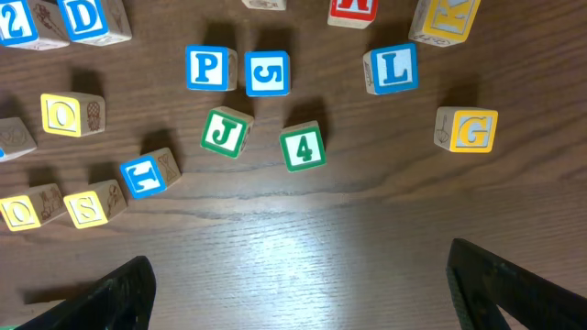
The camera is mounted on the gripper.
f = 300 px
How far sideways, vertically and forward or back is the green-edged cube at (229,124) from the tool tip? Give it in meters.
Left by 0.046 metres, up by 0.006 metres and forward by 0.139 metres.
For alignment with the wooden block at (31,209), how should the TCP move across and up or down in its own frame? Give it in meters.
Left by 0.219 metres and down by 0.067 metres.
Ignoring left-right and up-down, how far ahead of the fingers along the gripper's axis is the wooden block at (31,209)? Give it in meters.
About 0.136 metres.
